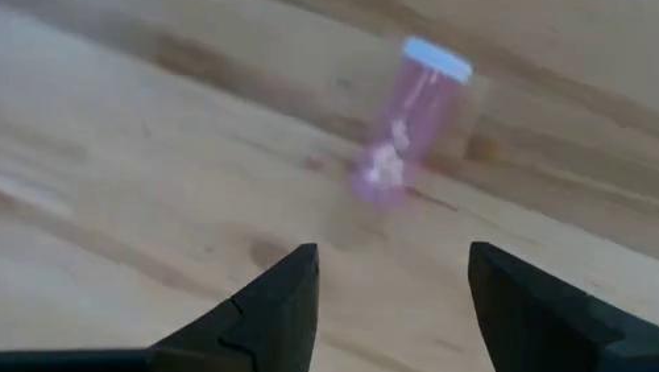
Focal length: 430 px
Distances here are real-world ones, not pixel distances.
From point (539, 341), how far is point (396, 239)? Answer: 0.114 m
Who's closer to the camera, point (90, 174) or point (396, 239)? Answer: Point (396, 239)
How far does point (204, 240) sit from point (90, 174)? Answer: 0.065 m
